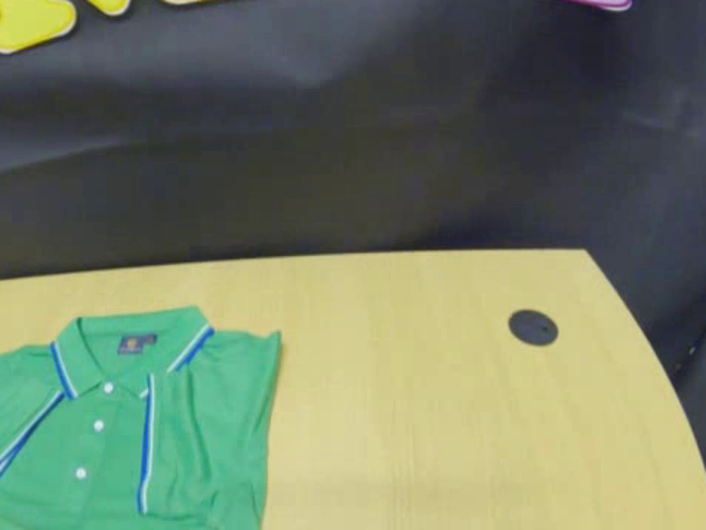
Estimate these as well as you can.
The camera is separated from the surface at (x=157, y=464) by 314 millimeters.
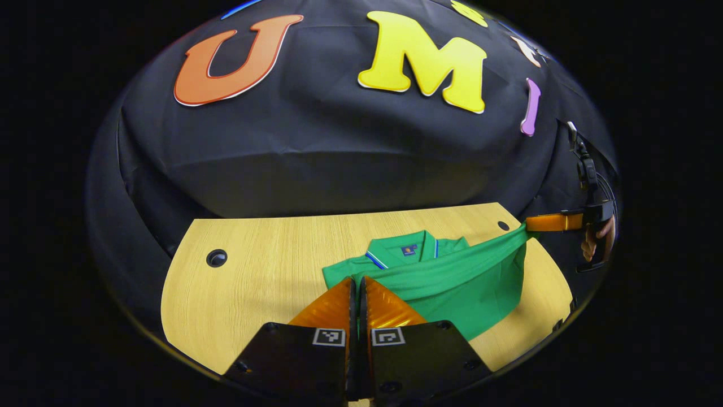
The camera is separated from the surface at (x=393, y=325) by 77 millimeters.
